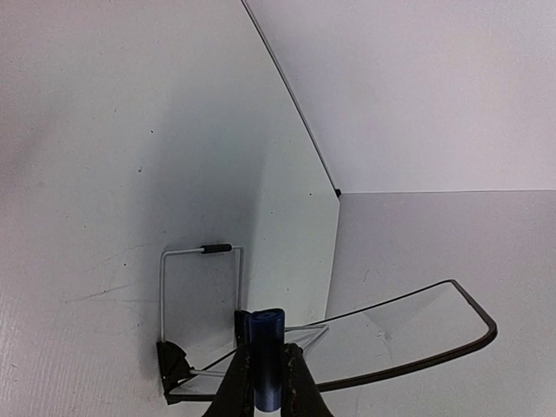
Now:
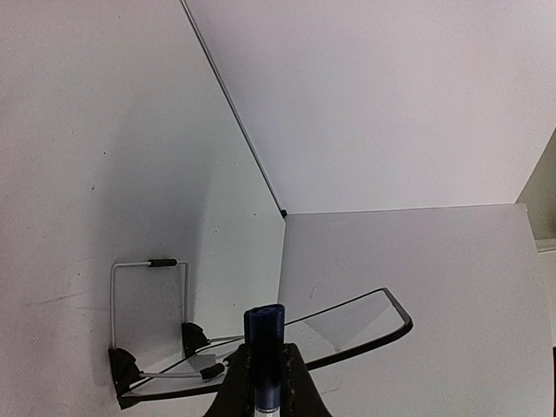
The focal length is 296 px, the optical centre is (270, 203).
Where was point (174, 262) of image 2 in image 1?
[228, 247]
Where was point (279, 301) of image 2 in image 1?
[331, 284]
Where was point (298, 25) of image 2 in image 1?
out of view
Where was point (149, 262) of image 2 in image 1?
[202, 249]
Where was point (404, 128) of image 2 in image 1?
[464, 105]
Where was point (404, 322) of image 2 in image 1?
[488, 327]
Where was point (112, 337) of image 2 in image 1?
[161, 330]
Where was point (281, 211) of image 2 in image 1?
[336, 190]
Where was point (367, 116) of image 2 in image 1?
[427, 93]
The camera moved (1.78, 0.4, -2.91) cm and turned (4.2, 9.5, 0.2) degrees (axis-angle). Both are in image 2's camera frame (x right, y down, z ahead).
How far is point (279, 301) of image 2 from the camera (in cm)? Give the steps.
Match in image 1: (331, 284)
Lens distortion: small
Corrected for the turn = (331, 284) rotated by (-4.2, -9.5, -0.2) degrees = (282, 306)
Parallax in y = 306 - 301 = 5 px, too small to triangulate
Depth ≈ 96.5 cm
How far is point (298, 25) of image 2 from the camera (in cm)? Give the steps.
Match in image 1: out of view, so can't triangulate
Depth ≈ 51.7 cm
